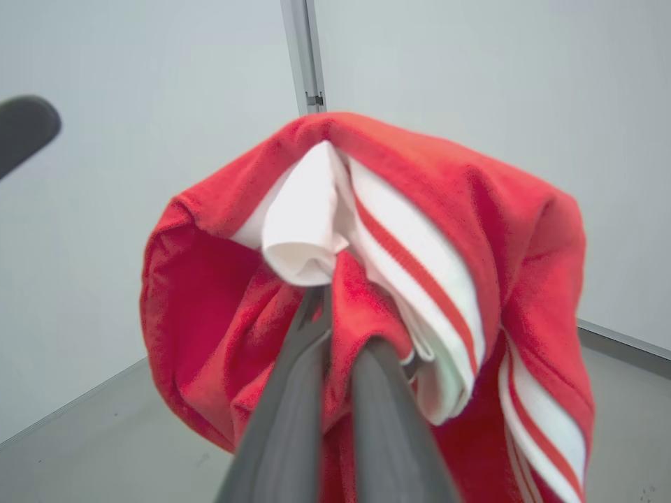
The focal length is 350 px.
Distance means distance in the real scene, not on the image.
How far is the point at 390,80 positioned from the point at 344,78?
13.2 centimetres

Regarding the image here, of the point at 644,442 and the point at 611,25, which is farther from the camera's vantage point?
the point at 644,442

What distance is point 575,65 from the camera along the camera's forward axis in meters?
0.526

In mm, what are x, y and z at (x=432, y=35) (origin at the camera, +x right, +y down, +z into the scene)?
(183, -410, 648)

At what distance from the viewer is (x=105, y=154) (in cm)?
57.3

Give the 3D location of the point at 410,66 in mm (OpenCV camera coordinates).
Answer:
(154, -382, 705)

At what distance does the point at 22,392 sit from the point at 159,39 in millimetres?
688

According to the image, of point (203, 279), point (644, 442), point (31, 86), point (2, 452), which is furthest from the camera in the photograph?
point (2, 452)

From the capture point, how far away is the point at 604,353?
71.1 cm

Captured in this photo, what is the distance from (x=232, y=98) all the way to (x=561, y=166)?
2.078ft

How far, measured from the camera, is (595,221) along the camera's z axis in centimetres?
60.2

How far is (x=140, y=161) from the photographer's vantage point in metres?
0.615

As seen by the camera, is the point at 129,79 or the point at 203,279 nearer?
the point at 203,279

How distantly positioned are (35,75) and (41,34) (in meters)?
0.058

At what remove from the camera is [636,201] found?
55.0cm

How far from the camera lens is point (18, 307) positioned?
1.823 ft

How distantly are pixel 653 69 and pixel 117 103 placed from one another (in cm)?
81.8

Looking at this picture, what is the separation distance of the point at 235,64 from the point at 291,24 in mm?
168

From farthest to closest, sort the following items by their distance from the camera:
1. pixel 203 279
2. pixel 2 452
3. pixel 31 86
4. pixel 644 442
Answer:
pixel 2 452
pixel 644 442
pixel 31 86
pixel 203 279

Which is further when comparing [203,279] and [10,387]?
[10,387]

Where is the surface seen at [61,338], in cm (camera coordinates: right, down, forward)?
(-51.6, 16.5, 61.9)

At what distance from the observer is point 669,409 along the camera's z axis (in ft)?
1.944

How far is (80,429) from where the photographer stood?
2.233ft
